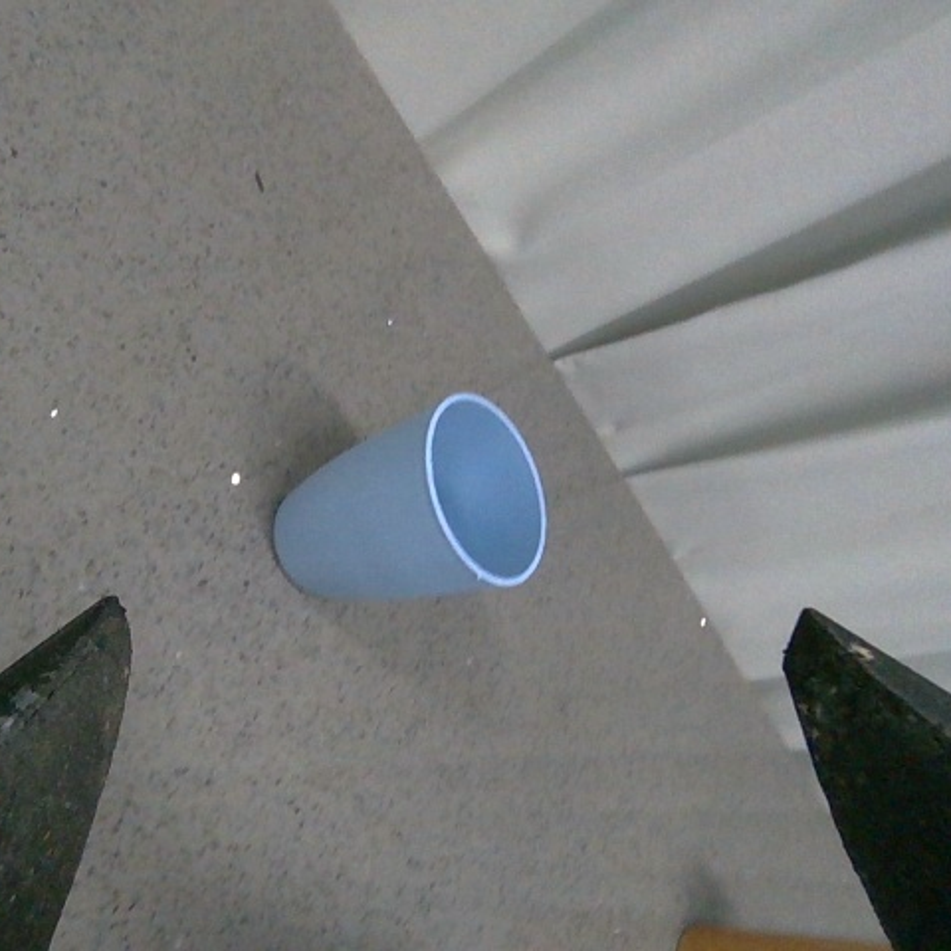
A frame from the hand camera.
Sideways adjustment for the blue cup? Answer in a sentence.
That's 0.016 m left.

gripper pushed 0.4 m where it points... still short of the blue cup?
no

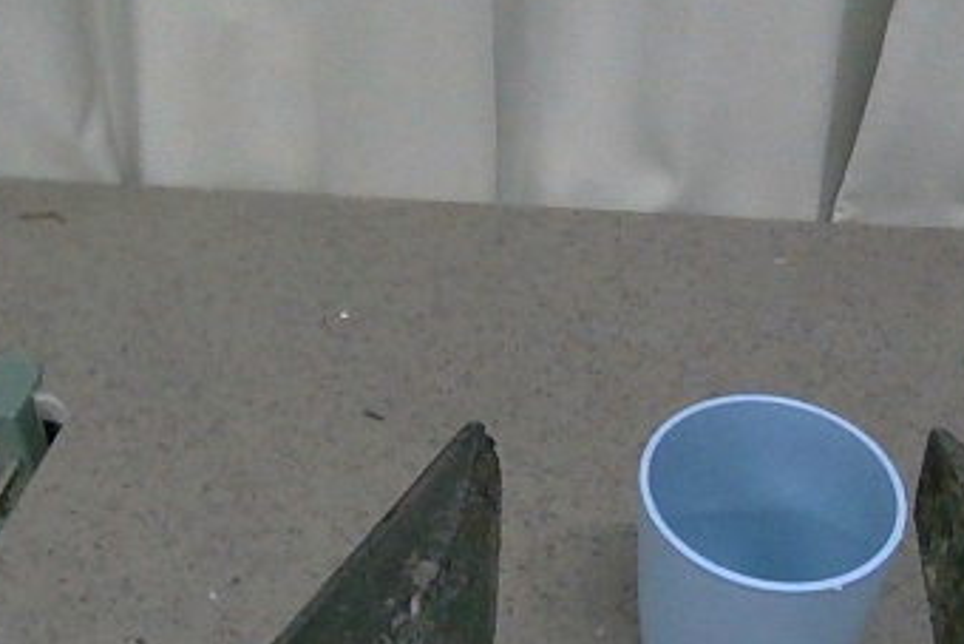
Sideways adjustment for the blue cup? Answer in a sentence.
That's 0.037 m right.

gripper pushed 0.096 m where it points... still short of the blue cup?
yes

